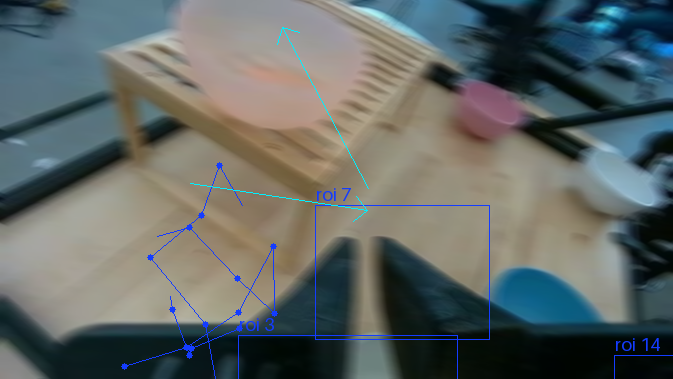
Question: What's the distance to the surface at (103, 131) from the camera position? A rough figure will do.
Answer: 1525 millimeters

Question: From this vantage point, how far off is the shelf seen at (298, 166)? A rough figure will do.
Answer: 297 millimeters

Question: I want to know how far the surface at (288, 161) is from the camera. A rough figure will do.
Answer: 298 millimeters

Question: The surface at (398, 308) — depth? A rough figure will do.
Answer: 80 millimeters

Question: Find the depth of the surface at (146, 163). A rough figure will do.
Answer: 455 millimeters

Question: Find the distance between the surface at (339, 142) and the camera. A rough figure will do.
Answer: 332 millimeters

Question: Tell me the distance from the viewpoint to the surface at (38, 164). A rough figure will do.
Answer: 1332 millimeters

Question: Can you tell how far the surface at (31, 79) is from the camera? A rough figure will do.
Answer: 1602 millimeters

